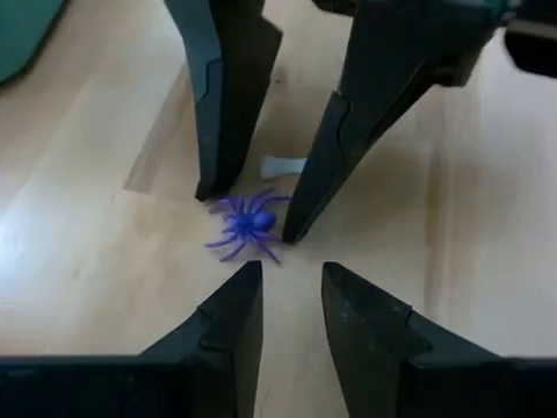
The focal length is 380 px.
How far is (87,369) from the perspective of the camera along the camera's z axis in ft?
0.111

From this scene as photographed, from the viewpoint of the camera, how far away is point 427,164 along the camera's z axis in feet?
0.478

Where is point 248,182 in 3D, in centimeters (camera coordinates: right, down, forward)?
(-1.2, -1.0, 14.7)

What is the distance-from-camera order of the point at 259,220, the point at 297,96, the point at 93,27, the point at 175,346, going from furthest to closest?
the point at 93,27, the point at 297,96, the point at 259,220, the point at 175,346

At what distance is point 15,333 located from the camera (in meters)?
0.125

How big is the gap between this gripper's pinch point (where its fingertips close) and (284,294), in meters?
0.019

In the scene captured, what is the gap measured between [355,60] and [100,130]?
0.118m

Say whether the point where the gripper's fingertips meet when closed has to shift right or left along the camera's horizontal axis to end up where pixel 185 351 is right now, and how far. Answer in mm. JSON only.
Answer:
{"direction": "left", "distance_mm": 19}

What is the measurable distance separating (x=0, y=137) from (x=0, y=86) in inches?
1.35

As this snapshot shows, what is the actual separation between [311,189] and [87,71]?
0.136 m

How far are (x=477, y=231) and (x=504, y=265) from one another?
0.014m

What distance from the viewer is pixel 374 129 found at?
10.7 cm

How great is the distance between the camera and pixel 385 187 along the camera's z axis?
14.2cm

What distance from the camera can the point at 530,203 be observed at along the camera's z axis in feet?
0.447

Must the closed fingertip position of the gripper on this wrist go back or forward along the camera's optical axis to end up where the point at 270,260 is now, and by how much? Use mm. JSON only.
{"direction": "forward", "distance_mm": 22}

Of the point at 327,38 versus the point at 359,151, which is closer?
the point at 359,151

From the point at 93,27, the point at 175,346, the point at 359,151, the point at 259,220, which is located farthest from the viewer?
the point at 93,27

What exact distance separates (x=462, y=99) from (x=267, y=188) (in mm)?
90

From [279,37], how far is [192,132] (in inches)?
2.10

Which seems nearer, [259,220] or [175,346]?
[175,346]

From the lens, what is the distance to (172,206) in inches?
5.68

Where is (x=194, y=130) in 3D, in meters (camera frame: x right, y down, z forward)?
(-0.036, -0.034, 0.160)

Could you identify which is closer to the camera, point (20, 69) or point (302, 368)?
point (302, 368)

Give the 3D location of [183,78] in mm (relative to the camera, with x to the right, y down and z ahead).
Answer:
(-44, -61, 174)

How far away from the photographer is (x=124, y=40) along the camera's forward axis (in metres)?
0.189

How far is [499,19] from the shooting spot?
0.285 feet

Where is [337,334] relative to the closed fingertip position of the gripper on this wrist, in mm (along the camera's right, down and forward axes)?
(10, 10, -18)
